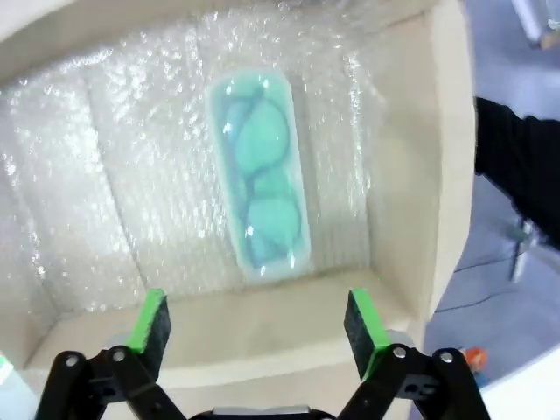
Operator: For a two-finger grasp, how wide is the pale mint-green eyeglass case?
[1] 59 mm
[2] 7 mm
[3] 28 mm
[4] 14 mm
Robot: 1
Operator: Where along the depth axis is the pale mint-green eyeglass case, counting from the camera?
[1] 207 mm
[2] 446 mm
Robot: 1
